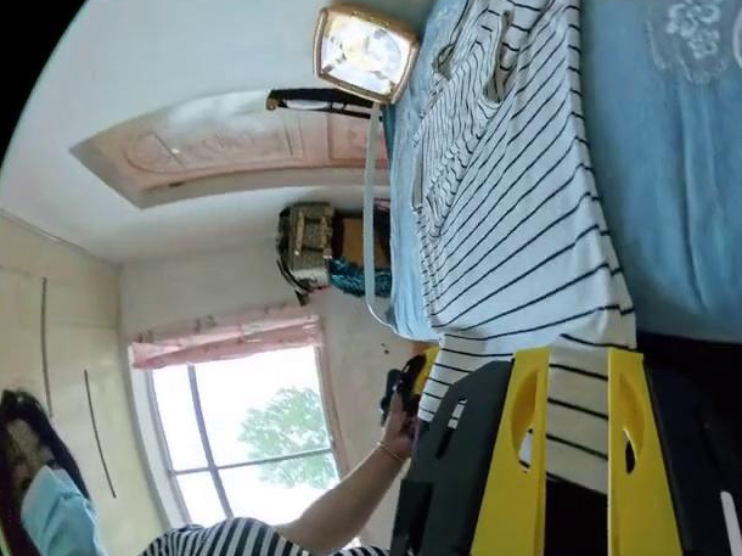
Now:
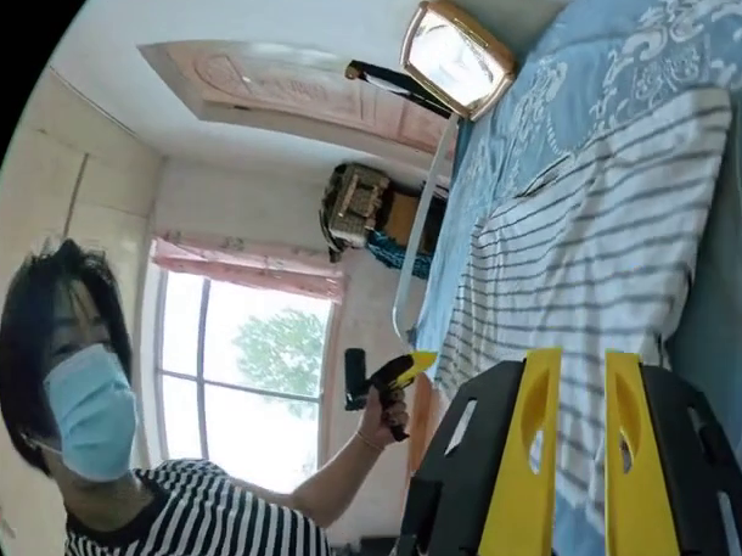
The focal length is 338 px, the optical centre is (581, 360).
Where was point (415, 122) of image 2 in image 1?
[342, 139]
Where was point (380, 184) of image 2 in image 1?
[326, 214]
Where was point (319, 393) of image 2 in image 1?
[329, 442]
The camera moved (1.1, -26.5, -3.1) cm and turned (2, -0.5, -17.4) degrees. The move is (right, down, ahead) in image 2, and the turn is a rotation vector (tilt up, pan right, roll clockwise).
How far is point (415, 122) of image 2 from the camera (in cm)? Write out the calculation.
Match in image 1: (342, 139)
Lens distortion: too large to triangulate
Depth by eye ≈ 175.3 cm
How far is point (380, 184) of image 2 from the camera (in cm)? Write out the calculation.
Match in image 1: (326, 214)
Lens distortion: too large to triangulate
Depth by eye ≈ 238.0 cm
